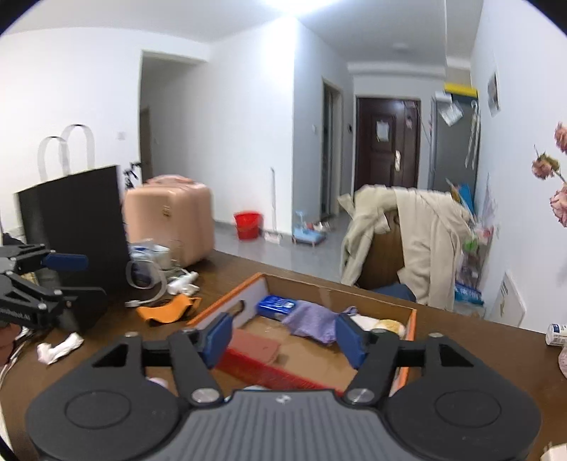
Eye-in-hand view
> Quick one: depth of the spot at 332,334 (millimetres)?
Relative to the camera, the spot at 332,334 sits at a depth of 437 mm.
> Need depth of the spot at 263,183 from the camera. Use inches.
The z-distance from the camera to the spot at 263,183 is 118.4 in.
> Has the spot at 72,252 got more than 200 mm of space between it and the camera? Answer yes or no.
Yes.
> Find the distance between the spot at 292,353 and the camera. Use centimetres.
From the viewpoint of this photo, the spot at 292,353 is 43.6 cm away.
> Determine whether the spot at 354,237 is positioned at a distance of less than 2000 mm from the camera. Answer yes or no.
Yes.
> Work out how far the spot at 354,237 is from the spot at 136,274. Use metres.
The spot at 136,274 lies at a distance from the spot at 354,237 of about 0.838 m.
